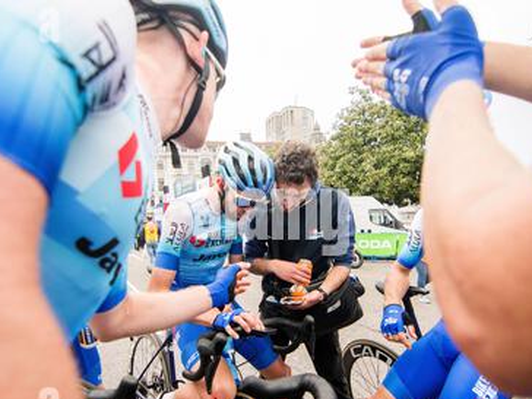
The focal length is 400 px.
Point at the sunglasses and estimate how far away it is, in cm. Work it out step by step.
Position in the image: (217, 69)
Edge pixels: (206, 47), (224, 86)
Size in pixels = sqrt((224 - 206)^2 + (86 - 47)^2) = 43 px
True size ≈ 8.7 cm
Distance from the camera = focal length * true size / size in pixels = 400 * 8.7 / 43 = 80.9 cm
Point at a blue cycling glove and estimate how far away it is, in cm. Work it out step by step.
Position in the image: (433, 62)
Edge pixels: (392, 101), (475, 25)
Size in pixels = sqrt((475 - 392)^2 + (101 - 25)^2) = 113 px
True size ≈ 15.2 cm
Distance from the camera = focal length * true size / size in pixels = 400 * 15.2 / 113 = 53.8 cm
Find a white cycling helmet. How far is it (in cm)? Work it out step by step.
Position in the image: (246, 170)
Edge pixels: (222, 148), (269, 190)
Size in pixels = sqrt((269 - 222)^2 + (190 - 148)^2) = 63 px
True size ≈ 22.3 cm
Distance from the camera = focal length * true size / size in pixels = 400 * 22.3 / 63 = 141.6 cm
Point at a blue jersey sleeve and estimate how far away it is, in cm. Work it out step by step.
Position in the image: (414, 244)
Edge pixels: (407, 268), (421, 211)
Size in pixels = sqrt((421 - 407)^2 + (268 - 211)^2) = 59 px
True size ≈ 20.1 cm
Distance from the camera = focal length * true size / size in pixels = 400 * 20.1 / 59 = 136.3 cm
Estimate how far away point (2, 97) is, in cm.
41.7
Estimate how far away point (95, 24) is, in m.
0.47
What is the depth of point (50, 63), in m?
0.44
